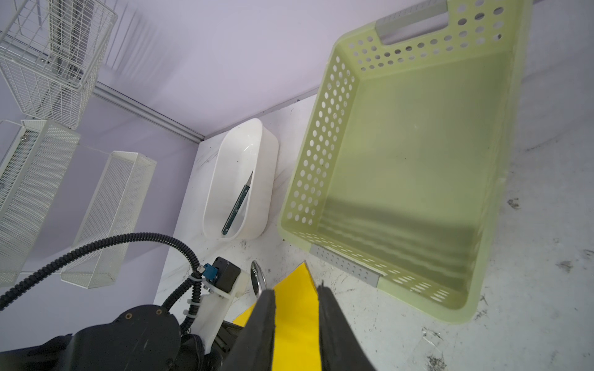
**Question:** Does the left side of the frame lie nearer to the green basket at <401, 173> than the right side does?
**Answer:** No

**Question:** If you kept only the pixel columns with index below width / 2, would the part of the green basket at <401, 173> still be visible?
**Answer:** No

